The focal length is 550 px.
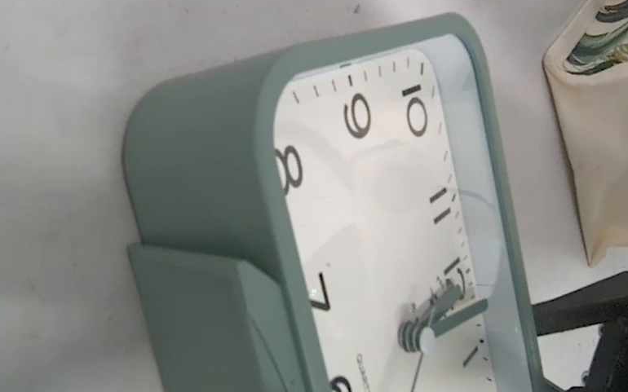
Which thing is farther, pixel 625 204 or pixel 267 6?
pixel 625 204

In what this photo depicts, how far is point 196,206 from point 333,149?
3.6 cm

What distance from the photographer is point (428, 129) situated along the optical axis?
15.3 centimetres

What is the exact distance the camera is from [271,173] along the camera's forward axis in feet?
0.31

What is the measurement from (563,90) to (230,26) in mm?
247

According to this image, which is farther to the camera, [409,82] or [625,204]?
[625,204]

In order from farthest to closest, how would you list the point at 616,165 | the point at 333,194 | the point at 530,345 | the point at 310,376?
the point at 616,165, the point at 530,345, the point at 333,194, the point at 310,376

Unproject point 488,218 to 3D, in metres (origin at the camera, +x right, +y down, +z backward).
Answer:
(0.052, 0.006, -0.169)

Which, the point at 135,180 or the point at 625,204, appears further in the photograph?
the point at 625,204

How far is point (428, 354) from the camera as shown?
0.495ft

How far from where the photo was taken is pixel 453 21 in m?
0.15

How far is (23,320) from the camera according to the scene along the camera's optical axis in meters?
0.10

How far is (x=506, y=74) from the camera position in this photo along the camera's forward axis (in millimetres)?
278

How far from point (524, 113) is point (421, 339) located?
7.38 inches

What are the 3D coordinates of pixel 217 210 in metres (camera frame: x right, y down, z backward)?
(-0.018, 0.002, -0.098)

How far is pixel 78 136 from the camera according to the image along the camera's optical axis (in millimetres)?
105

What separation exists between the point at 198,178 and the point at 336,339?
4.7cm

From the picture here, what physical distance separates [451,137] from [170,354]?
95 mm

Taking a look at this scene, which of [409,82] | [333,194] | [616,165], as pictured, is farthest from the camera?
[616,165]

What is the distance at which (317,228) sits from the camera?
11.8 cm

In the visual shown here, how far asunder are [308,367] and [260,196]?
2.8cm

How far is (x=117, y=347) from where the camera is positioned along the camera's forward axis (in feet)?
0.37

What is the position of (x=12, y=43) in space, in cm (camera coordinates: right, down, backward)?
(-5.5, -2.6, -9.5)
